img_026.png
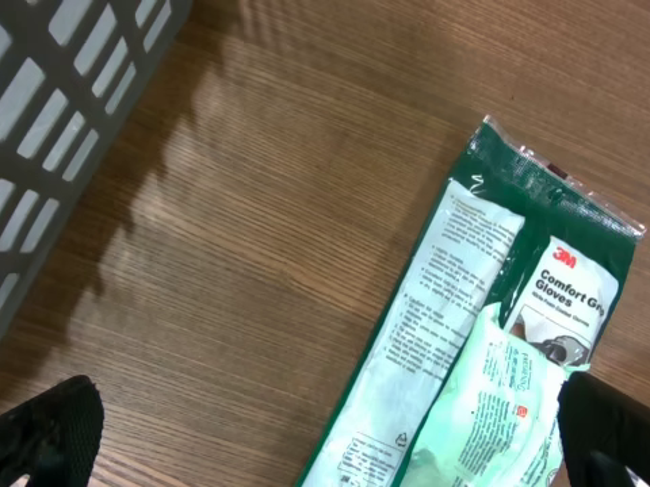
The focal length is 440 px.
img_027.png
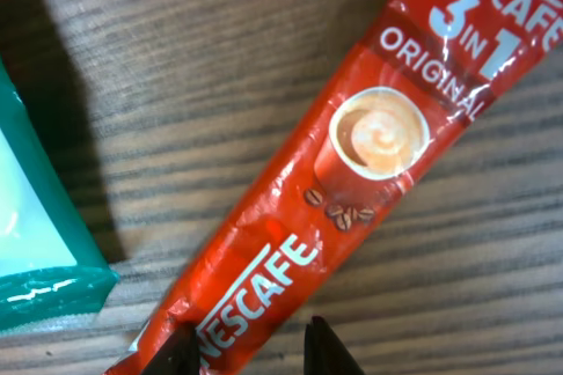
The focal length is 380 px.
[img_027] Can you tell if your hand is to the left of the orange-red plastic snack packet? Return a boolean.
True
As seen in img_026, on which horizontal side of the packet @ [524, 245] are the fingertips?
left
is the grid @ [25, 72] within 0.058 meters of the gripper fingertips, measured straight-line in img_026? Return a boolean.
False
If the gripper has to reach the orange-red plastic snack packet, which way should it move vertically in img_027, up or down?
up
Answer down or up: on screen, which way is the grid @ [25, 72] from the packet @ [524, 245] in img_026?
up
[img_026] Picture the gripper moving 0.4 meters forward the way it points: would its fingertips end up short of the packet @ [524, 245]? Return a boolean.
False
